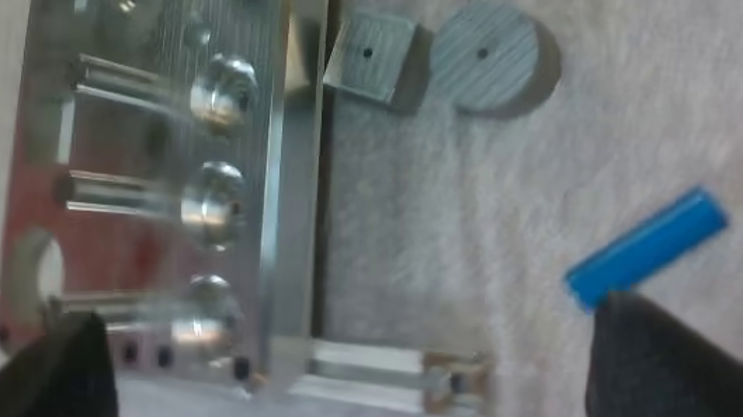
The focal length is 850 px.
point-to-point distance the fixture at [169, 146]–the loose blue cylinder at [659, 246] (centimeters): 22.4
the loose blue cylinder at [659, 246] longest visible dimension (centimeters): 6.4
